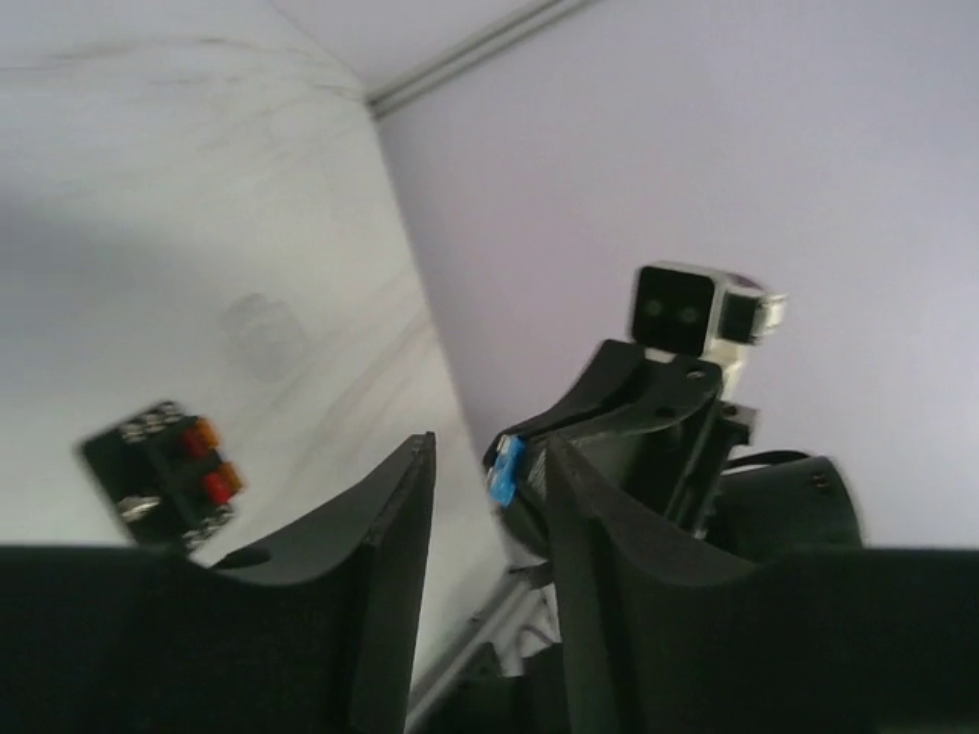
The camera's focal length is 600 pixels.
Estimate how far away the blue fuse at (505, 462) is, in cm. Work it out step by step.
Actual size ≈ 1.9 cm
Opposite edges: (497, 501), (511, 436)
Size in the image = √((511 - 497)² + (501 - 436)²) = 66 px
Depth = focal length · actual size / size in the image = 600 · 1.9 / 66 = 17.3 cm
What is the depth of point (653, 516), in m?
0.092
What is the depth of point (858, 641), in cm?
3.0
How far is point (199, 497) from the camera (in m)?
0.345
